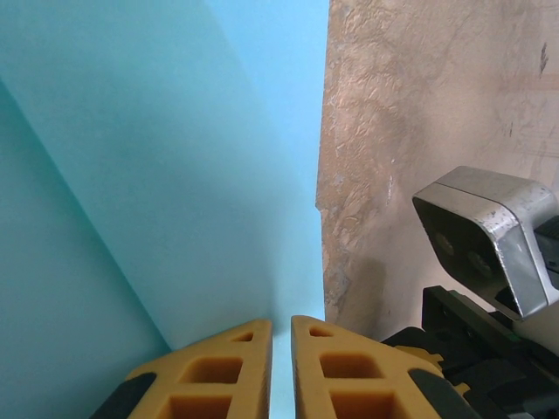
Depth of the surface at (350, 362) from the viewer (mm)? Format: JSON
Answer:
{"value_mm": 72}
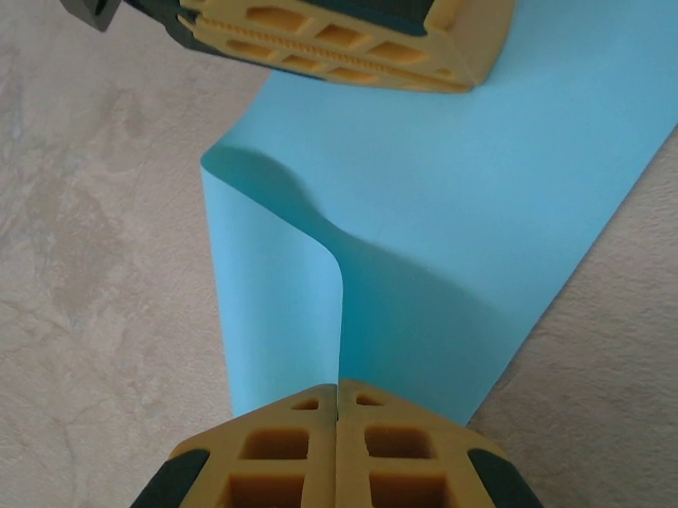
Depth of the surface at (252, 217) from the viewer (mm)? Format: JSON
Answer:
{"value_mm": 113}
